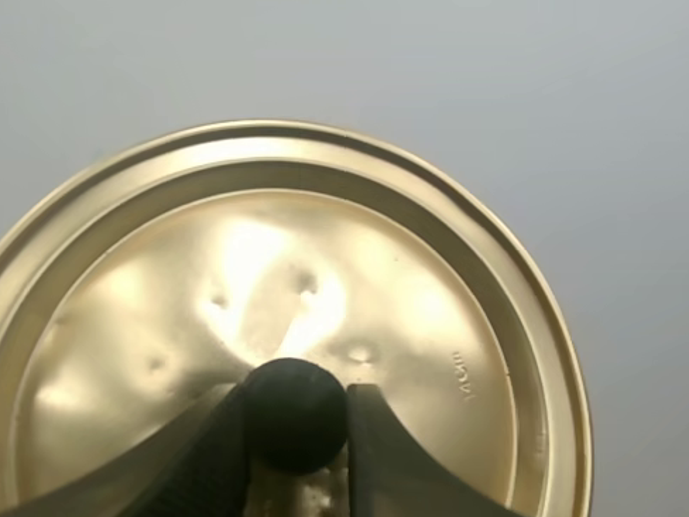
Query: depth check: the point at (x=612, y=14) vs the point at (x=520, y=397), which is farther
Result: point at (x=612, y=14)
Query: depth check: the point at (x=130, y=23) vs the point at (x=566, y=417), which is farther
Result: point at (x=130, y=23)
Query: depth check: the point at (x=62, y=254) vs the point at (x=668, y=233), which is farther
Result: point at (x=668, y=233)
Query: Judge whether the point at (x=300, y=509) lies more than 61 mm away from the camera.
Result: yes
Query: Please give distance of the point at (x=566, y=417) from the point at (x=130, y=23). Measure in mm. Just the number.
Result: 349
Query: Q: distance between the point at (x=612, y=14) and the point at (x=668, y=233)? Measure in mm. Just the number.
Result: 157
